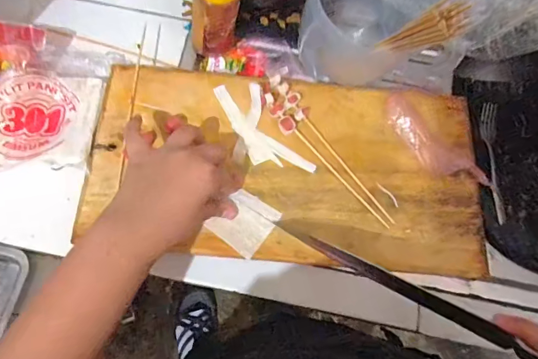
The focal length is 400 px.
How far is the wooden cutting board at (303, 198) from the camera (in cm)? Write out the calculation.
Opposite edges: (90, 151), (477, 190)
Actual size ≈ 39.7 cm
Size in the image = √((477 − 90)² + (190 − 151)²) = 389 px
Distance from the camera = focal length × actual size ÷ size in the image = 400 × 39.7 ÷ 389 = 40.8 cm
